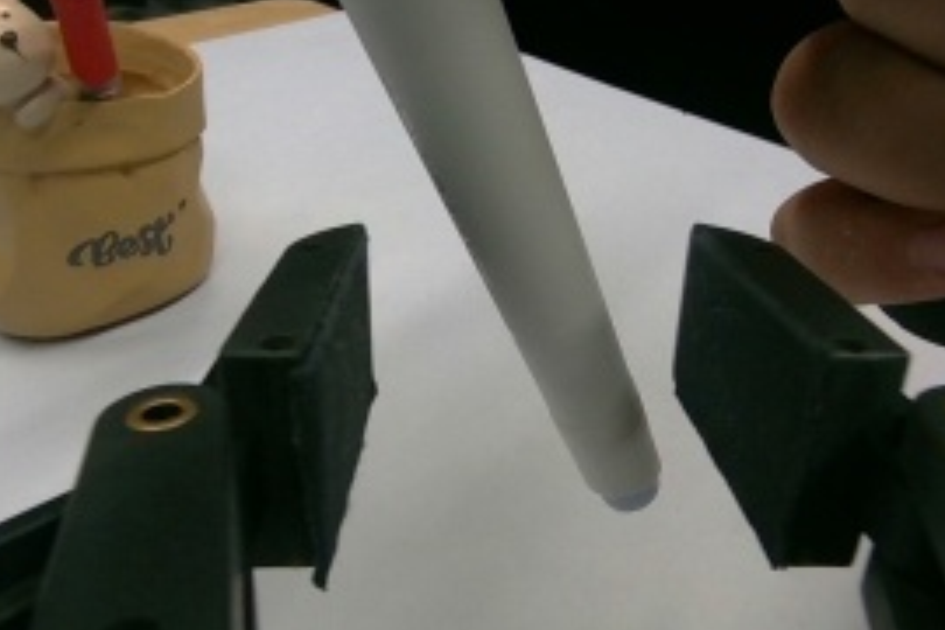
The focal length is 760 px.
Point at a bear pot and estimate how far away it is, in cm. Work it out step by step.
Location: (75, 194)
Edge pixels: (34, 12), (106, 326)
Size in the image = √((106 − 34)² + (326 − 12)²) = 322 px
Actual size ≈ 9.4 cm
Distance = focal length × actual size / size in the image = 760 × 9.4 / 322 = 22.2 cm
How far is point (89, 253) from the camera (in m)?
0.224
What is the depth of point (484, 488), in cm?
21.8
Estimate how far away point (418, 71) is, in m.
0.078
